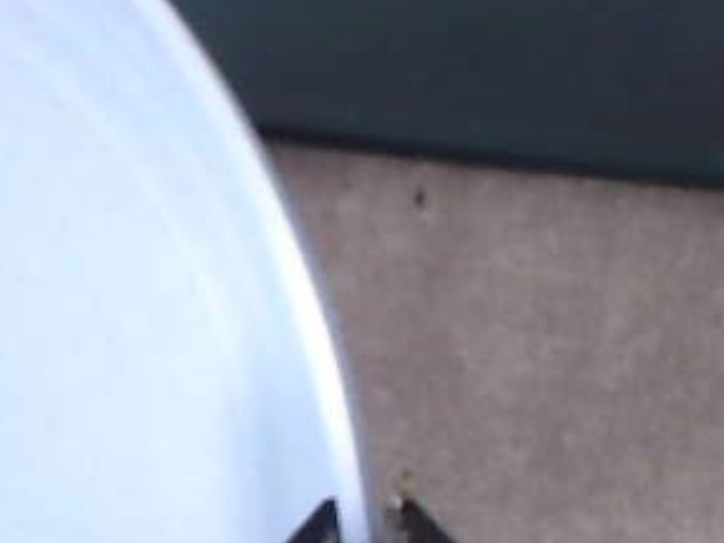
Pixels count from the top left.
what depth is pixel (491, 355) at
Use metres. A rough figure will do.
0.31 m.

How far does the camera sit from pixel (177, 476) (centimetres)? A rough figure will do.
16 cm.

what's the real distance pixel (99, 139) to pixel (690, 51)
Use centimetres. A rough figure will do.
22 cm.

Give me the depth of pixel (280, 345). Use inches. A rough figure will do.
6 in.

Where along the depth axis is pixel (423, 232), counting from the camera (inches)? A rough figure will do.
13 in.

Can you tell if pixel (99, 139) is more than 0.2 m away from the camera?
No.

